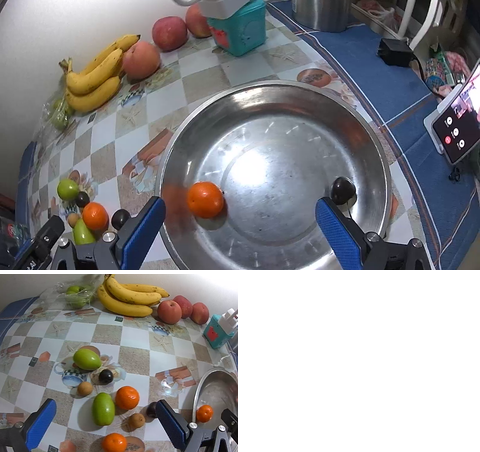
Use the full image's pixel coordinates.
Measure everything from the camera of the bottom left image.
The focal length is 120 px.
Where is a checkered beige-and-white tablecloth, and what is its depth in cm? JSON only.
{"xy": [108, 333], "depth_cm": 27.6}
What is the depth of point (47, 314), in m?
0.332
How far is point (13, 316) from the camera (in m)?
0.362
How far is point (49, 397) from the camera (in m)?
0.206
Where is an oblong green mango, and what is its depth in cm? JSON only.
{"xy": [103, 408], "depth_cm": 16.5}
